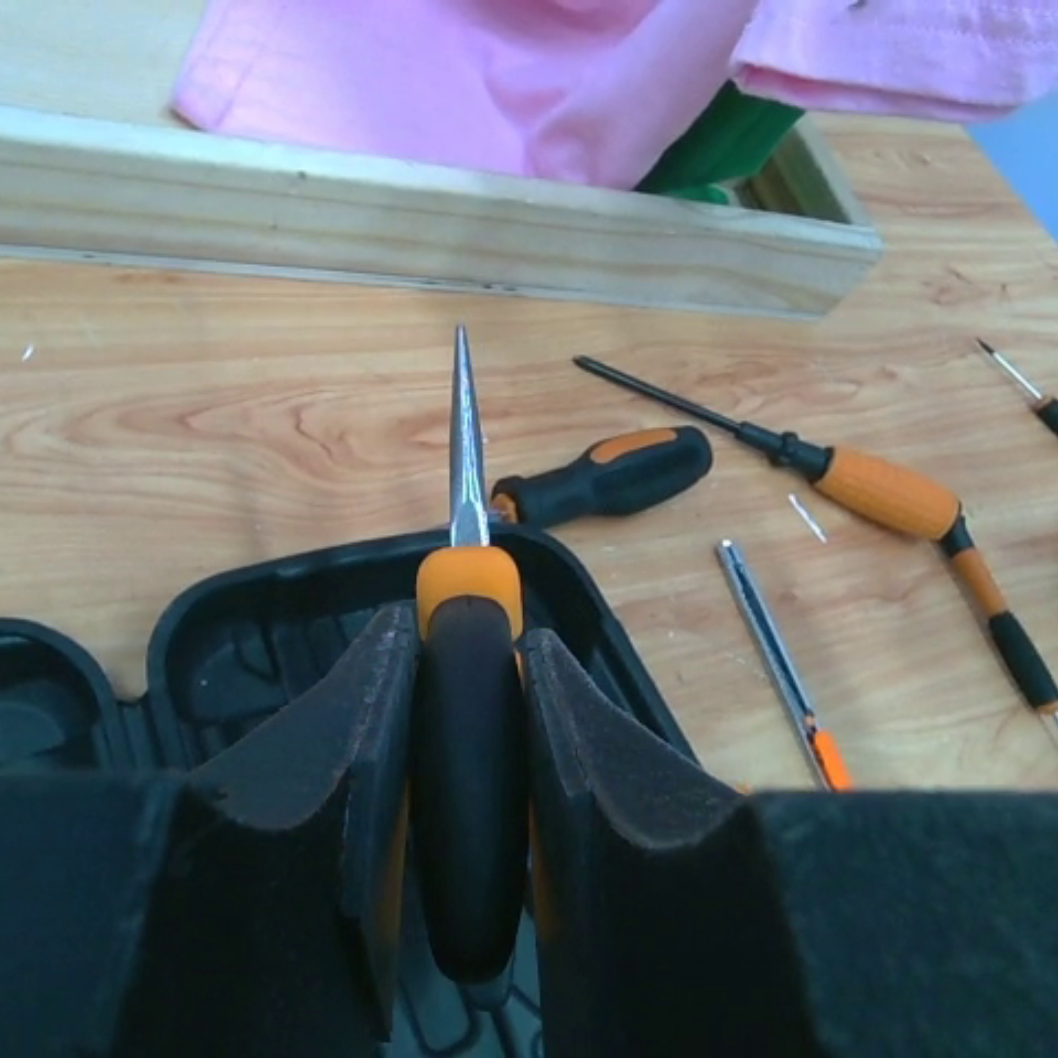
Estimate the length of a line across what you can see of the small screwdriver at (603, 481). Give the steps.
Actual span ~ 2.8 cm
Edge pixels: (589, 445), (615, 513)
Apparent span = sqrt((615 - 589)**2 + (513 - 445)**2) = 73 px
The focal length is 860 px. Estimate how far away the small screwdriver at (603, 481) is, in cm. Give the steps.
Depth = focal length * actual span / apparent span = 860 * 2.8 / 73 = 33.0 cm
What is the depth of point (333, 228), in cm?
33.5
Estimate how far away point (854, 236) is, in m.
0.419
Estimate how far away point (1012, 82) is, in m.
0.208
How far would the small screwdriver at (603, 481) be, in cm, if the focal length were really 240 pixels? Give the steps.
Depth = focal length * actual span / apparent span = 240 * 2.8 / 73 = 9.2 cm
